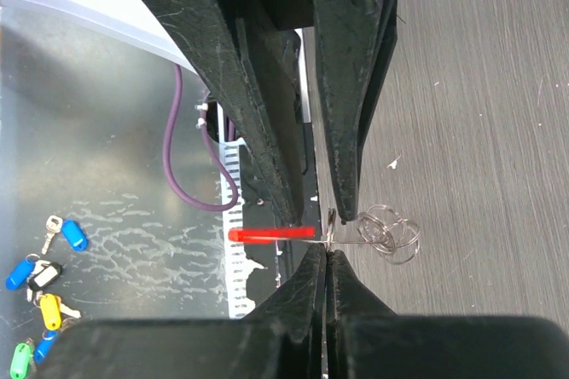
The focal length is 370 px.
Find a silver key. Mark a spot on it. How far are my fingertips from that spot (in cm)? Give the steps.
Where the fingertips would meet: at (326, 253), depth ≈ 14.9 cm
Silver key: at (53, 225), depth ≈ 50.6 cm
Forward = object depth − fingertip depth = 50.6 − 14.9 = 35.7 cm
Right of the fingertips ≈ -38.6 cm
Down from the fingertips ≈ 0.4 cm
Total distance = √(forward² + right² + down²) = √(35.7² + (-38.6)² + 0.4²) = 52.6 cm
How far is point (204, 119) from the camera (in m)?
0.501
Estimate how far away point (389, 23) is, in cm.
10.4
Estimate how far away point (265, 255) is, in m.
0.472
